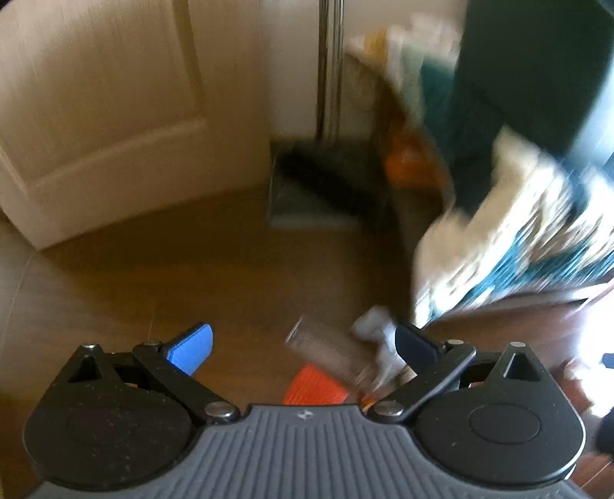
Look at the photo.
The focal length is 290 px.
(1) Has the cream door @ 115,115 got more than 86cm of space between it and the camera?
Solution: no
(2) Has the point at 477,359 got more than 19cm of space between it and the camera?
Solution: no
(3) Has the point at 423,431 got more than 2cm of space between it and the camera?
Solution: yes
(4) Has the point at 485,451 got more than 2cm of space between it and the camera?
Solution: yes
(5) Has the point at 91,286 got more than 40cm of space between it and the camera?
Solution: yes
